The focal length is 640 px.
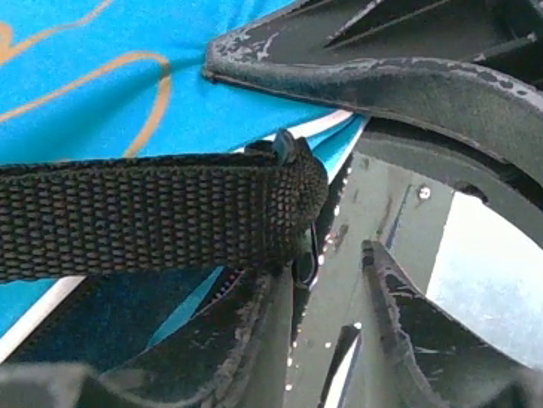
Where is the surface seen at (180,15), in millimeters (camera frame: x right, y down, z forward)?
(-25, -53, 181)

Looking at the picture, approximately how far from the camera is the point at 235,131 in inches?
6.47

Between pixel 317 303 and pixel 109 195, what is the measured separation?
31.8cm

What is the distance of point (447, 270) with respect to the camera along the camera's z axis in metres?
0.503

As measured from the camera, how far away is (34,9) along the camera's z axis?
0.171 metres

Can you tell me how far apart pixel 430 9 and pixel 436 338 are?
0.091 meters

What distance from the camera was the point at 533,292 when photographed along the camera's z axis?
599 millimetres

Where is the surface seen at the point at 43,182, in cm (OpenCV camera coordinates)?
(-3.9, -0.4, 11.4)

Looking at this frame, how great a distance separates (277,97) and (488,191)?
6.0 cm

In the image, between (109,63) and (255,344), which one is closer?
(255,344)

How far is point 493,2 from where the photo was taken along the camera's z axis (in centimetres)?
13.6

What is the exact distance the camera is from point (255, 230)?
0.395 ft

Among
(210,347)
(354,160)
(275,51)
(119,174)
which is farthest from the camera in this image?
(354,160)

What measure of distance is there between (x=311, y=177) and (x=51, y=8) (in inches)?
3.66

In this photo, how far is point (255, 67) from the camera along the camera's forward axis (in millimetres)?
167

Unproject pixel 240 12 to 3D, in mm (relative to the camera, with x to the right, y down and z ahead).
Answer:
(-9, -56, 185)

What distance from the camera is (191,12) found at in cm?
18.2

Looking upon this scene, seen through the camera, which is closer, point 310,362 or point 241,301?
point 241,301

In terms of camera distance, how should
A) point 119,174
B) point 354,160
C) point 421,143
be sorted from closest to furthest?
point 119,174, point 421,143, point 354,160

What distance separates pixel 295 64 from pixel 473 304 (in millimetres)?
426

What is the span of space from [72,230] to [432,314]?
0.210ft

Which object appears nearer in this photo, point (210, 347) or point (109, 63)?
point (210, 347)

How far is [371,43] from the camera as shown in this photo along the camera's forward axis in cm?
15.2
